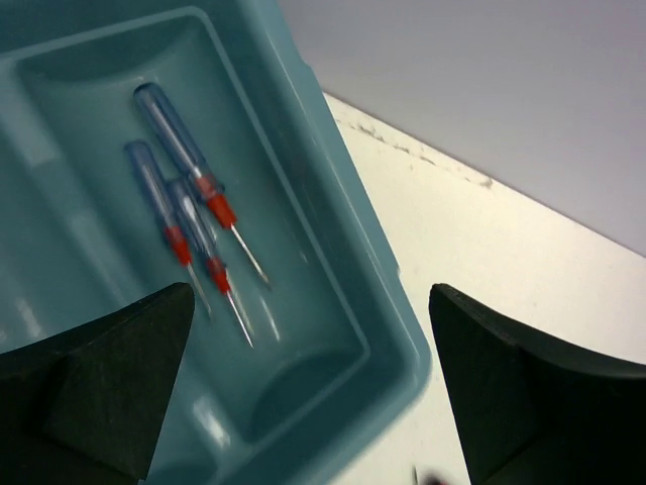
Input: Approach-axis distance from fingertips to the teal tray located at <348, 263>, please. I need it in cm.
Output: 7.0
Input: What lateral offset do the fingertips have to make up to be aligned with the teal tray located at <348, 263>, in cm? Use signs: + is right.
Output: 2.0
